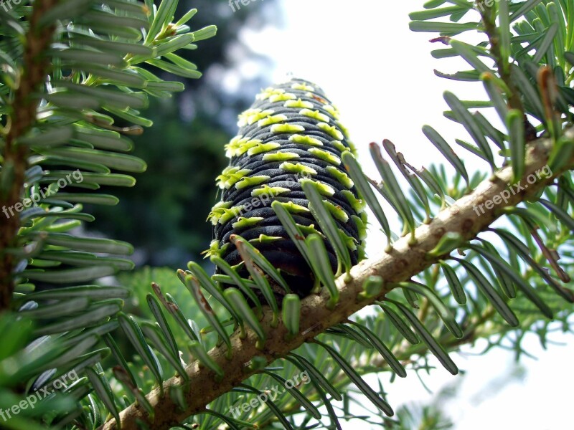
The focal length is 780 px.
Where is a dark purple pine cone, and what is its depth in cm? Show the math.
Pixel: (276, 173)
Edge pixels: (293, 292), (298, 79)
Size in pixels = sqrt((298 - 293)^2 + (292 - 79)^2) = 213 px
Real size: about 5.3 cm
Depth = focal length * real size / size in pixels = 780 * 5.3 / 213 = 19.4 cm
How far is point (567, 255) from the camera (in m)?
0.241
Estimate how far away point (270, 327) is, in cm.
17.3
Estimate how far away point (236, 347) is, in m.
0.175
